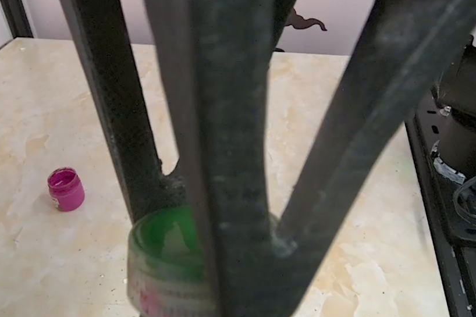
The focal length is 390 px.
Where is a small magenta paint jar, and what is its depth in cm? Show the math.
Location: (65, 186)
Edge pixels: (58, 169), (72, 210)
Span in pixels = √((72 − 58)² + (210 − 169)²) = 43 px
True span ≈ 4.5 cm
Depth = focal length × true span ÷ span in pixels = 390 × 4.5 ÷ 43 = 40.8 cm
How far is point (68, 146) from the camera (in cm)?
51.5
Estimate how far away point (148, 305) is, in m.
0.08
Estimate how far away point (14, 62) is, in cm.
71.6
